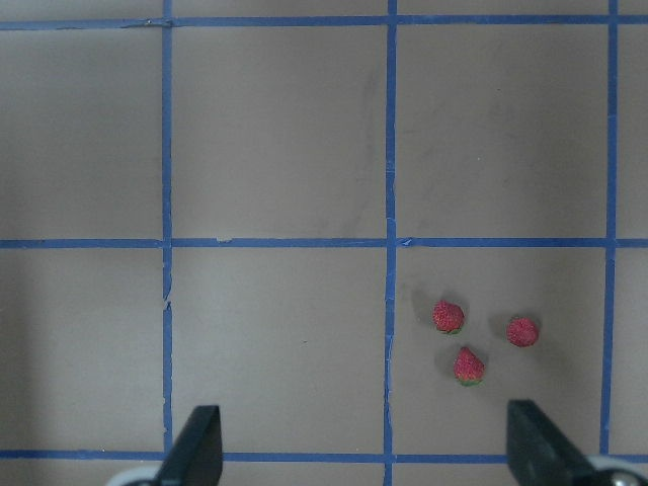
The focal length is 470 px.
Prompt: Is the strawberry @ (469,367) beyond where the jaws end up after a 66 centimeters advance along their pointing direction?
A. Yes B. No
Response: B.

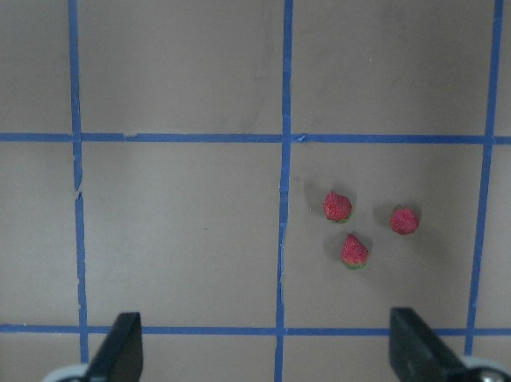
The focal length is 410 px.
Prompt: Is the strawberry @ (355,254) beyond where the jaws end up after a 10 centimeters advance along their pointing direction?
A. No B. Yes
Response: B.

